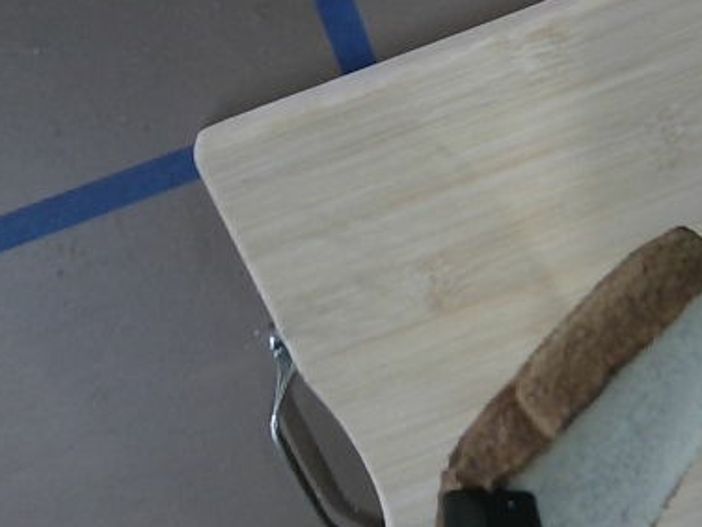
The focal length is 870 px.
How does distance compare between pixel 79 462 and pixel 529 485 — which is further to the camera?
pixel 79 462

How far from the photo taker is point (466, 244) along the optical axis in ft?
0.800

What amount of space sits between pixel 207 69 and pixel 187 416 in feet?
0.370

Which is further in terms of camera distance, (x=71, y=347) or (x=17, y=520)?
(x=17, y=520)

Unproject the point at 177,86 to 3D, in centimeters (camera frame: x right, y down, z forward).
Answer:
(-4.6, -4.7, 23.3)

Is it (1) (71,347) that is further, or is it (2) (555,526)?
(1) (71,347)

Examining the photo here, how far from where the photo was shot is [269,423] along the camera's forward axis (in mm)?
286

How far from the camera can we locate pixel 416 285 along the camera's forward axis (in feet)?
0.816

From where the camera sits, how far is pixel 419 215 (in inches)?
9.39

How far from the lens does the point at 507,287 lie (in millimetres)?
251

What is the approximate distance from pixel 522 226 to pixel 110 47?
0.393ft

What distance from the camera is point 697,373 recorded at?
0.179 metres

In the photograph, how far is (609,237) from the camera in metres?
0.246

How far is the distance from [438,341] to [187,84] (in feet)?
0.336

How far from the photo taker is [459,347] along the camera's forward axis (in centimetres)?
26.0

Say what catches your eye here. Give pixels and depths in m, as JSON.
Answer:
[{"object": "slice", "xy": [628, 419], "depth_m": 0.169}]

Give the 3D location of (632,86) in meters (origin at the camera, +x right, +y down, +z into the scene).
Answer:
(0.075, -0.047, 0.225)

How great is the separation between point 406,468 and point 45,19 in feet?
0.553
